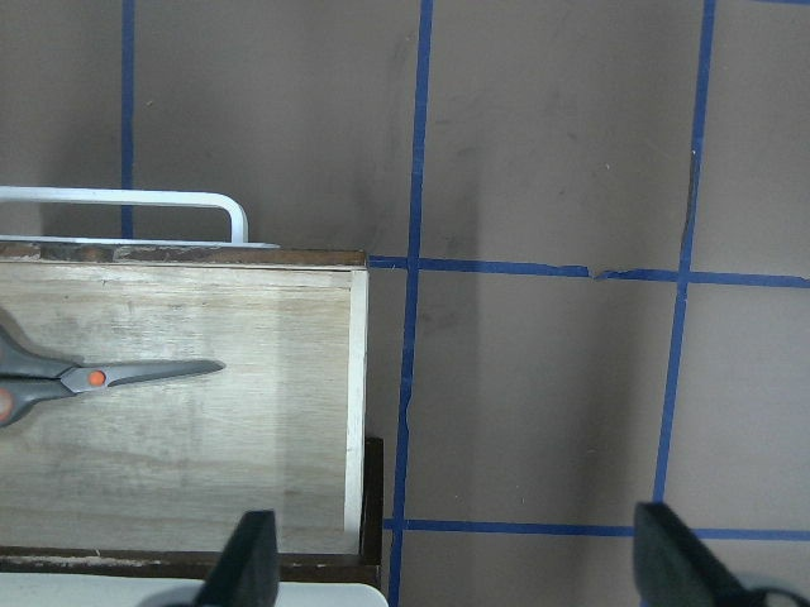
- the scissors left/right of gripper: left
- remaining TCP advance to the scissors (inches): 8.7
